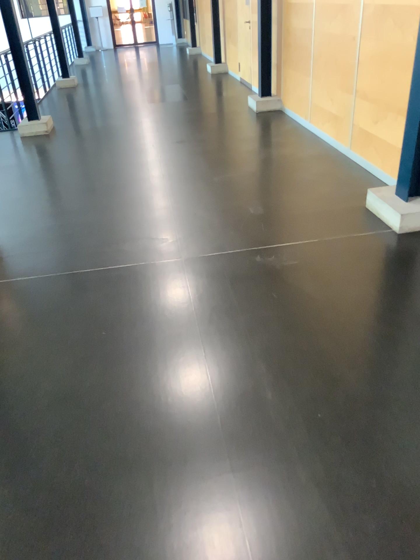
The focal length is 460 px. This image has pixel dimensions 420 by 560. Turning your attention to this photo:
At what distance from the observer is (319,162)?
4.64 meters

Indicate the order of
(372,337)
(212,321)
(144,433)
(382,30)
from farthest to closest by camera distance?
1. (382,30)
2. (212,321)
3. (372,337)
4. (144,433)

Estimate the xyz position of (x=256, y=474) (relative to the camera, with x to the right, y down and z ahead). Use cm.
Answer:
(17, 72, 165)

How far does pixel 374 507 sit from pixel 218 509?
511 mm

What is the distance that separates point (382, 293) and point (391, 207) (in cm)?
104

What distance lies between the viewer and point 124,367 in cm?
219

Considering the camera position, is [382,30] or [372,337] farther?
[382,30]

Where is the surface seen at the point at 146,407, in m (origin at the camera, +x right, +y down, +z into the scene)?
(-0.27, 0.57, 1.97)

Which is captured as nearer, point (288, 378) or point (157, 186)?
point (288, 378)

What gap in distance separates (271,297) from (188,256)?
742 millimetres

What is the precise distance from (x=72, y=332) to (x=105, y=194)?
2.04 metres

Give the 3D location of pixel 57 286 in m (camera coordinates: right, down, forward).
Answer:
(-0.94, 0.08, 2.87)

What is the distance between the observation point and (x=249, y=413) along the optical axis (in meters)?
1.90

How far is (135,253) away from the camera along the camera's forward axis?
10.5 feet

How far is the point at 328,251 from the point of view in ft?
9.98

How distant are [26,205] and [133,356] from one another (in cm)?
243

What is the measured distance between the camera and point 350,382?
2010 millimetres

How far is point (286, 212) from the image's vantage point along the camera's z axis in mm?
3625

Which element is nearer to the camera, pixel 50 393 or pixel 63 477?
pixel 63 477

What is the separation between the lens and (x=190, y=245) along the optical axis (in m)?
3.25

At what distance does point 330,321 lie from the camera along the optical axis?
2398 millimetres

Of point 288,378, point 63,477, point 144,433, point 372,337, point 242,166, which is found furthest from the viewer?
point 242,166

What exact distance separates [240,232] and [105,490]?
2134mm
